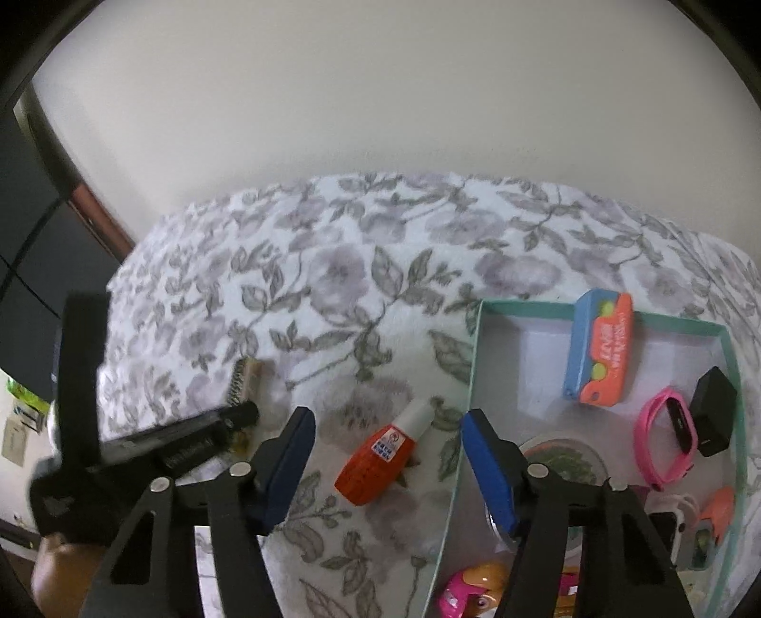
Tell me how far into the scene the blue-and-orange case sits, measured from the camera.
1. 13 cm
2. 29 cm
1. 13 cm
The white cap: how wide?
1. 4 cm
2. 2 cm
2. 2 cm
Guess how far the white cap is from the lens.
1. 17 cm
2. 8 cm
3. 4 cm
1. 17 cm
